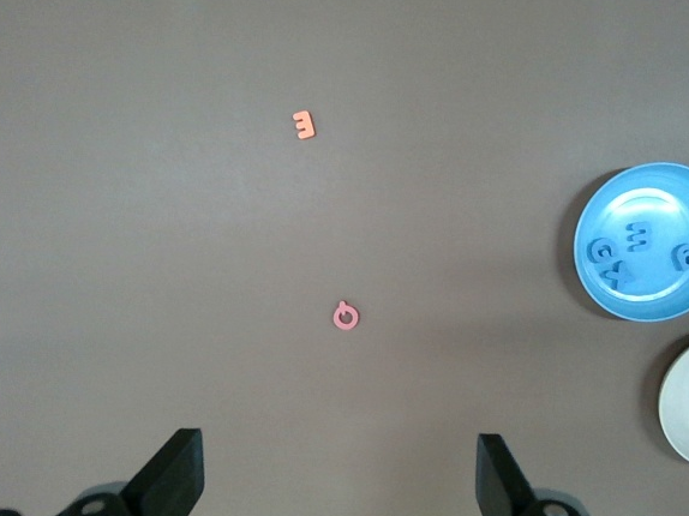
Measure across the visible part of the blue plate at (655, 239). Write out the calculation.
Physical size ≈ 19.8 cm
Edges: (654, 163), (654, 321)
Size in pixels = 321 - 163 = 158 px
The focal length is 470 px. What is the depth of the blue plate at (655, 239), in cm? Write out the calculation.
Distance from the camera = focal length * physical size / size in pixels = 470 * 19.8 / 158 = 58.9 cm
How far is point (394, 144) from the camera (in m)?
0.590
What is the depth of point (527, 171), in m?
0.591
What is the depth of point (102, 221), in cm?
61.7
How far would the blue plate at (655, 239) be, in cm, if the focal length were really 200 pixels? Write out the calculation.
Distance from the camera = focal length * physical size / size in pixels = 200 * 19.8 / 158 = 25.1 cm
